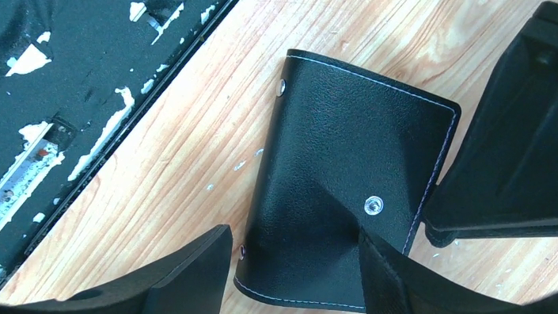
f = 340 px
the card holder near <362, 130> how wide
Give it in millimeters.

72

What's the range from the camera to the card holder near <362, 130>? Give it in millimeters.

138

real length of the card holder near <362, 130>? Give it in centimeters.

10

